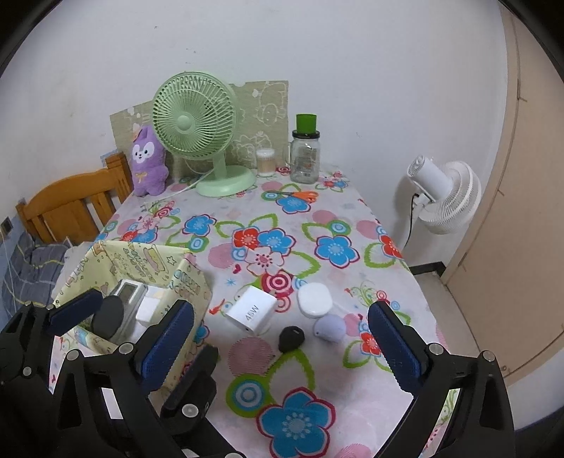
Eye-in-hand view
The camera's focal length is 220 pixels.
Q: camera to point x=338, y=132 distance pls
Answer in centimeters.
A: 61.8 centimeters
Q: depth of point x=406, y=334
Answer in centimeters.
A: 7.4 centimeters
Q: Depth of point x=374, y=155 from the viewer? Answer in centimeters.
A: 67.5 centimeters
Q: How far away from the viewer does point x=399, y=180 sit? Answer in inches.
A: 29.2 inches
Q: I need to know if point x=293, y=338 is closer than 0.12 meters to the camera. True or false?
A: false
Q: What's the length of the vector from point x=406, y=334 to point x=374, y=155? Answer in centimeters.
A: 74.5 centimeters
